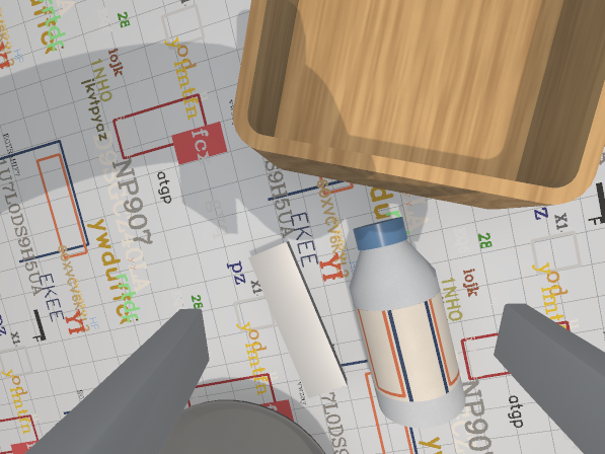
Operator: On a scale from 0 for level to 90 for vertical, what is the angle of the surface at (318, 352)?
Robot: ~0 degrees.
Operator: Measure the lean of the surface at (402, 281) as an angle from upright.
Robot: ~60 degrees.
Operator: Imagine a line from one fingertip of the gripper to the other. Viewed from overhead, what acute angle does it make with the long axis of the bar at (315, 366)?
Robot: ~68 degrees.
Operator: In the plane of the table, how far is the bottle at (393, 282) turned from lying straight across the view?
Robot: ~75 degrees.
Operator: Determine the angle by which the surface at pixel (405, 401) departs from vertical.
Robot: ~67 degrees.
